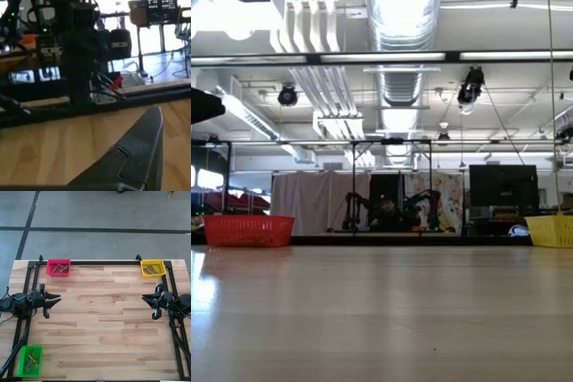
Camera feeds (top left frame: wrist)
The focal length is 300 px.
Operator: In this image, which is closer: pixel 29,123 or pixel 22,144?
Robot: pixel 22,144
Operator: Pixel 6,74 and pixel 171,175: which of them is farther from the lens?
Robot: pixel 6,74
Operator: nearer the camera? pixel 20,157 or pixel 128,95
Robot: pixel 20,157
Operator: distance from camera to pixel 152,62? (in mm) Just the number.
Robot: 4122
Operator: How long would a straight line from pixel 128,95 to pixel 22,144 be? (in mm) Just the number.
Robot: 307
